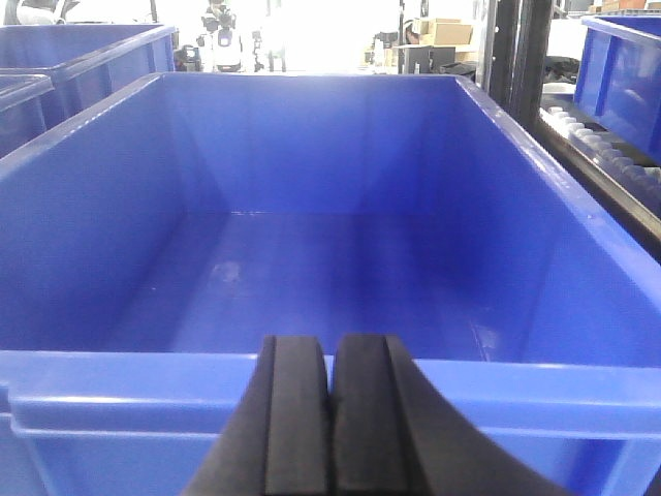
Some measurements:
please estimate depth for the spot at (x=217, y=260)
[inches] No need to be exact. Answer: 21 inches.
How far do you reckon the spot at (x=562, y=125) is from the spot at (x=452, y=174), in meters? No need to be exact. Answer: 0.47 meters.
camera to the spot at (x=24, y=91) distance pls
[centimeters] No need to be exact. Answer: 53 centimeters.
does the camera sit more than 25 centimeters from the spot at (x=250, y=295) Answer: Yes.
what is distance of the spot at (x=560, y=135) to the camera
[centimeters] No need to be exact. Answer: 84 centimeters.
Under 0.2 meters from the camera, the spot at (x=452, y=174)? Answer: No.
